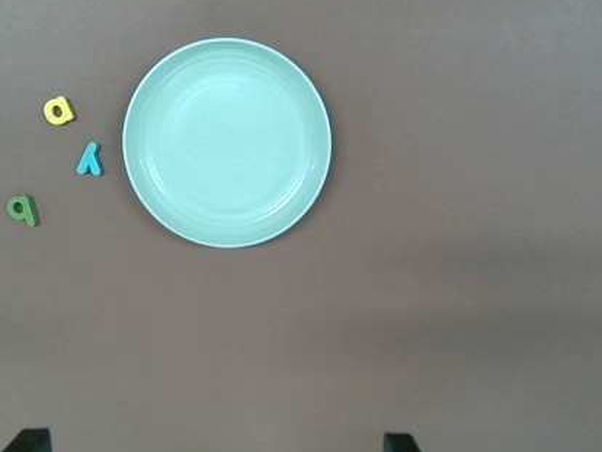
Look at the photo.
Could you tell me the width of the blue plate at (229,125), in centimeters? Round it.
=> ~20 centimeters.
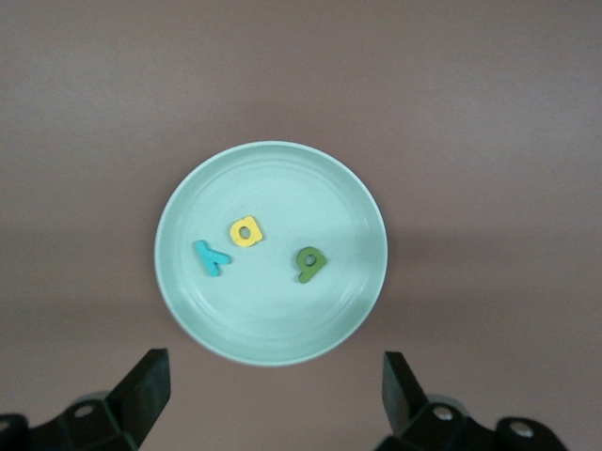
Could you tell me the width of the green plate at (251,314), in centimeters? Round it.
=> ~20 centimeters.
